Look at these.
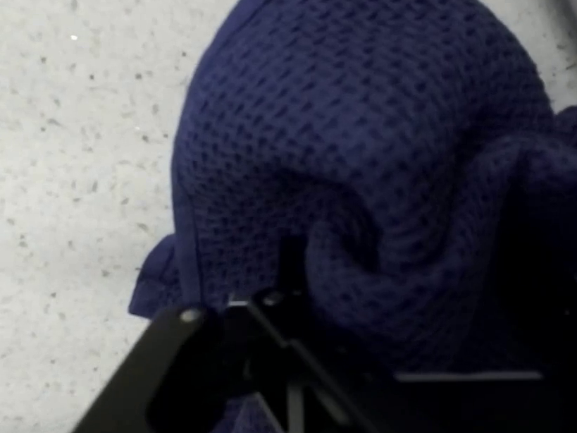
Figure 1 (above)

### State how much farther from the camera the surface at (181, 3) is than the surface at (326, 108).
~4.3 cm

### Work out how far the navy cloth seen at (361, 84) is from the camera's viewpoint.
~11.0 cm

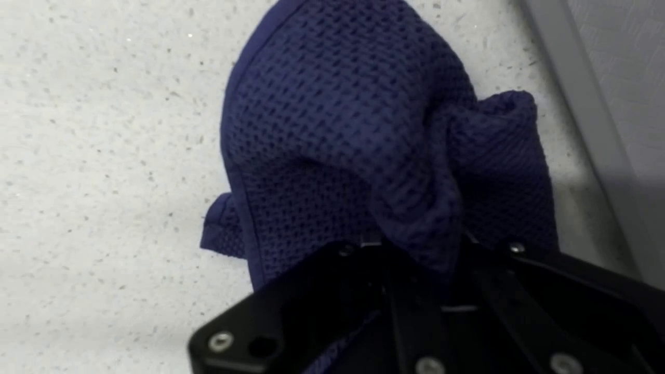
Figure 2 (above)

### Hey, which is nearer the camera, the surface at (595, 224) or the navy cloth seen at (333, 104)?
The navy cloth seen at (333, 104)

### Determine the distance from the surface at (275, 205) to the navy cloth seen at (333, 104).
~5.3 cm

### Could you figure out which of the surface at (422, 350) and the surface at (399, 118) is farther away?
The surface at (399, 118)

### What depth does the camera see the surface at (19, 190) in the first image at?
~17.5 cm

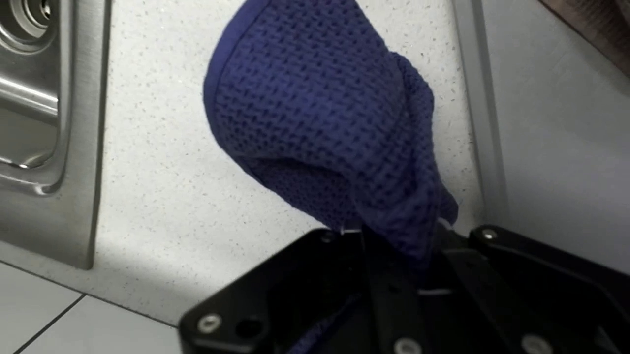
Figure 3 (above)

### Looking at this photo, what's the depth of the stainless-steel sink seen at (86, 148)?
~34.3 cm

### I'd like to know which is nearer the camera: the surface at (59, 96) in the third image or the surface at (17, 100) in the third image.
The surface at (59, 96) in the third image

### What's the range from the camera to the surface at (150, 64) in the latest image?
~30.3 cm

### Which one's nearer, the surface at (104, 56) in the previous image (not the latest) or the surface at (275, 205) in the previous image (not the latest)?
The surface at (275, 205) in the previous image (not the latest)

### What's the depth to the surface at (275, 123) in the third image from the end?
~11.3 cm

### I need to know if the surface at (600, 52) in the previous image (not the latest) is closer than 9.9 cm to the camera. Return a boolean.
False

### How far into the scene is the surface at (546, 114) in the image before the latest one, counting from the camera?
~17.2 cm

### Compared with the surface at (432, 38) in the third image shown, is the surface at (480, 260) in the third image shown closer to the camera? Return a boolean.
True

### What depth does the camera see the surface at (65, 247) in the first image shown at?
~18.1 cm

